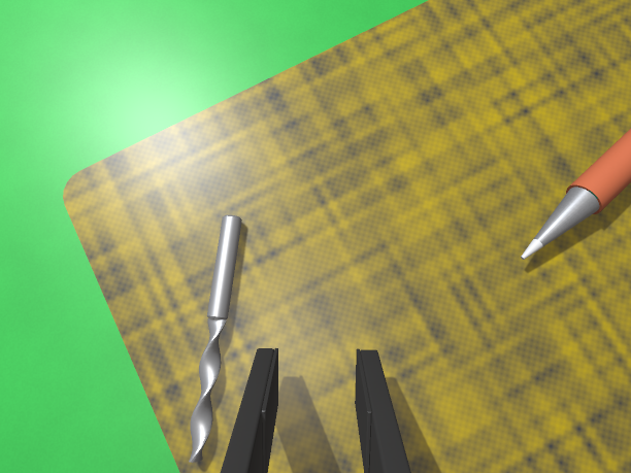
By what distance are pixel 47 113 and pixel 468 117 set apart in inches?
6.51

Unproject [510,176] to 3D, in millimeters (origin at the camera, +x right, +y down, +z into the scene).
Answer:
(73, -22, 173)

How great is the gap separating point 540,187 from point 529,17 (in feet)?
0.241

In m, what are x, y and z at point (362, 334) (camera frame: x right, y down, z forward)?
(0.016, 0.034, 0.161)

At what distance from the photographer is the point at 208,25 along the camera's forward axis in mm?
190

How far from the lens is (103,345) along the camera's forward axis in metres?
0.161

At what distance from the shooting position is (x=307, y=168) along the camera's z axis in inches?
6.88

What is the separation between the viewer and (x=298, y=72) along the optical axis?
0.184 metres

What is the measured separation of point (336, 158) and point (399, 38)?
58mm

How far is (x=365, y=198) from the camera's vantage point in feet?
0.563

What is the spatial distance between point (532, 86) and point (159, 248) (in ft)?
0.514

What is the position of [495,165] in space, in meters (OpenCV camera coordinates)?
(0.068, -0.027, 0.174)

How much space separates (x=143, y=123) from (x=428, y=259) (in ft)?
0.397

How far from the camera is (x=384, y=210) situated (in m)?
0.171

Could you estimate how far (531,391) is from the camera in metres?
0.155

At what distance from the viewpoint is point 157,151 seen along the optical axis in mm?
177

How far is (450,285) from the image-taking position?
0.538ft

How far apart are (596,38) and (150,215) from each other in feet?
0.623
